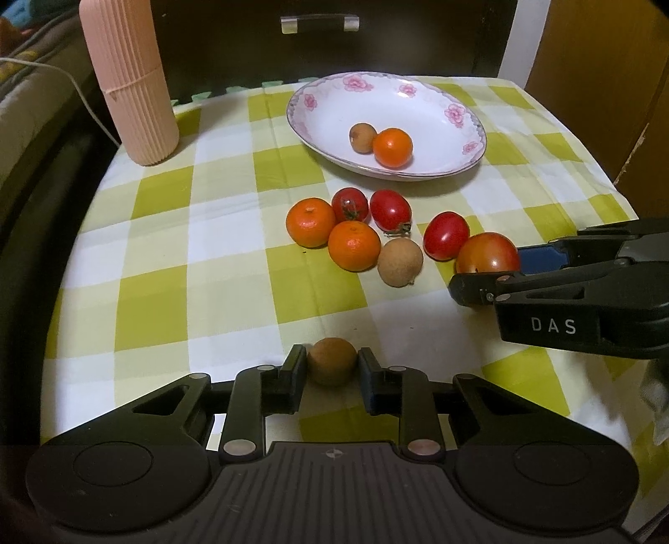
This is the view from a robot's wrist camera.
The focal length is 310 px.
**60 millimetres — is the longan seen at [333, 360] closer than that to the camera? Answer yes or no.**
No.

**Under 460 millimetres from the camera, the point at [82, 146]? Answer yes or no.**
Yes.

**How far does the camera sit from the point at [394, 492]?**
47 millimetres.

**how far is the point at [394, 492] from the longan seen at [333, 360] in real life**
96 millimetres.

